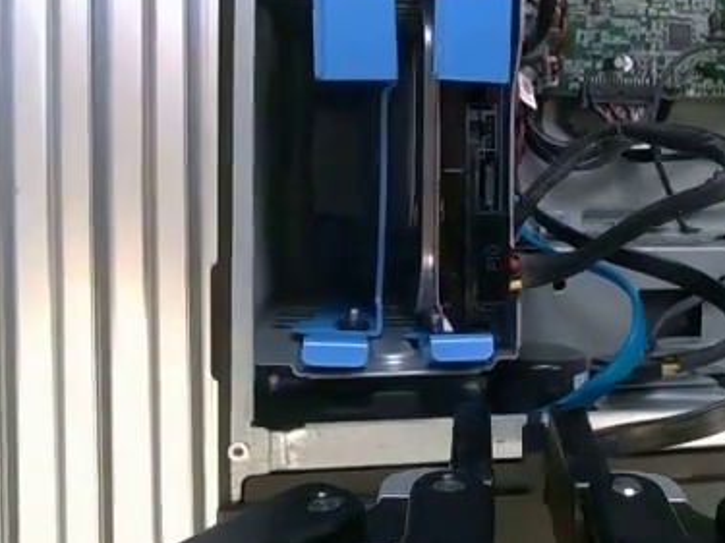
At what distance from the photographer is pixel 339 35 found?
189mm

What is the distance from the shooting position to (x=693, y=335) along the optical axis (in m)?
0.259

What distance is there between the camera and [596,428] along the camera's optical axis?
18.7 centimetres

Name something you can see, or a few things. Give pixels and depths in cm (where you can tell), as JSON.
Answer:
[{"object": "blue cable", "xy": [637, 333]}, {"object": "disk", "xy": [480, 186], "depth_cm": 20.0}]

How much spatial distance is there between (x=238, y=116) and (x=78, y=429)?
0.231m

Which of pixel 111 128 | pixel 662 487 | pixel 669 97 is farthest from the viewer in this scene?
pixel 111 128

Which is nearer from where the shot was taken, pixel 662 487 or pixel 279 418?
pixel 662 487

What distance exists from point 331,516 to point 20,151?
0.298 meters

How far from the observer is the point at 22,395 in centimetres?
36.0

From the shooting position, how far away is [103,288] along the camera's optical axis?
0.359 m

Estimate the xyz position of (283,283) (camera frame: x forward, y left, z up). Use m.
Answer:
(0.341, 0.034, -0.004)

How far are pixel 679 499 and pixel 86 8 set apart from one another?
12.85 inches

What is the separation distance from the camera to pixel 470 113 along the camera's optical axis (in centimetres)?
19.8

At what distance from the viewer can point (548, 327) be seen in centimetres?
25.7

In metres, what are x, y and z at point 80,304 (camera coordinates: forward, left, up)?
(0.359, 0.124, -0.014)

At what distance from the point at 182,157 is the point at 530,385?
0.209m

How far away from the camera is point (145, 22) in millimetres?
348

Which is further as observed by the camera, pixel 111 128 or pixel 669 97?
pixel 111 128
